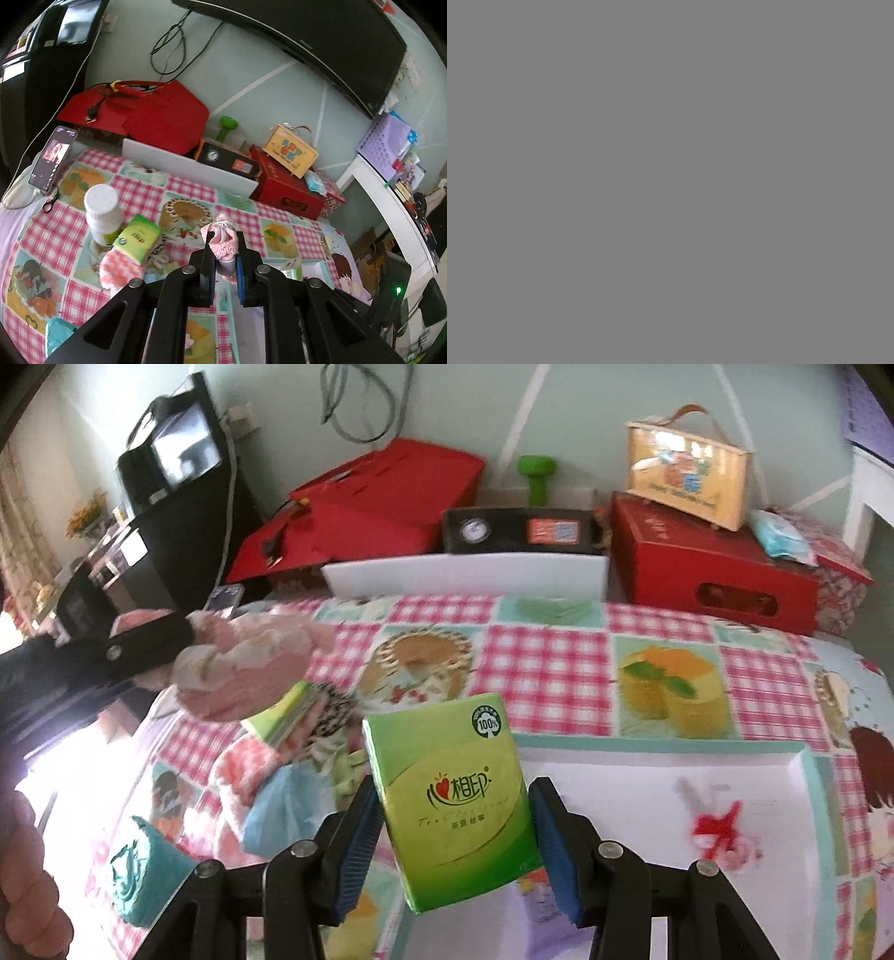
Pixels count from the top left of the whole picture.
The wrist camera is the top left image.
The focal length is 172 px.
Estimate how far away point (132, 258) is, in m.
0.190
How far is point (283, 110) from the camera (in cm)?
63.6
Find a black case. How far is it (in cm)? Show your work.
Position in the image: (226, 159)
Opposite edges: (223, 170), (230, 150)
Apparent size = sqrt((230 - 223)**2 + (170 - 150)**2) = 21 px
True size ~ 5.8 cm
Depth = focal length * true size / apparent size = 172 * 5.8 / 21 = 47.5 cm
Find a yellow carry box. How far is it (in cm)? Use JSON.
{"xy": [290, 151], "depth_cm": 61.6}
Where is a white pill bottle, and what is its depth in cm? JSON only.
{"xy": [102, 215], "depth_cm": 17.2}
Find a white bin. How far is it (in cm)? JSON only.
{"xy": [189, 168], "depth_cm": 44.8}
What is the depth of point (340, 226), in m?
1.153
